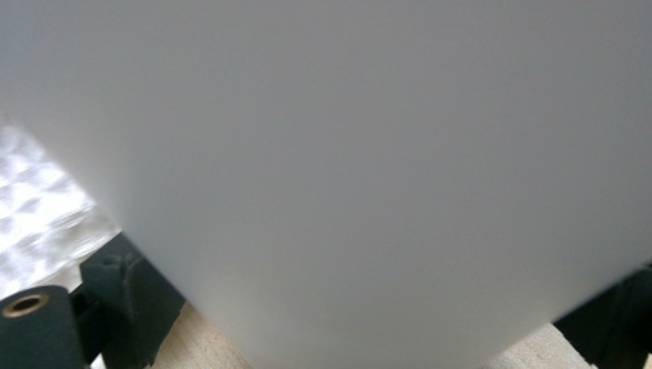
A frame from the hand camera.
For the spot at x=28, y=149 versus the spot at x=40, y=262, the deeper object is the spot at x=28, y=149.
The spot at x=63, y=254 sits 133 mm from the camera.
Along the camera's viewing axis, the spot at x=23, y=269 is 125 mm out.
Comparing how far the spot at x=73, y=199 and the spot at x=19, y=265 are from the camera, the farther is the spot at x=73, y=199.
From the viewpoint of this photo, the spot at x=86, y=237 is 139 mm away.
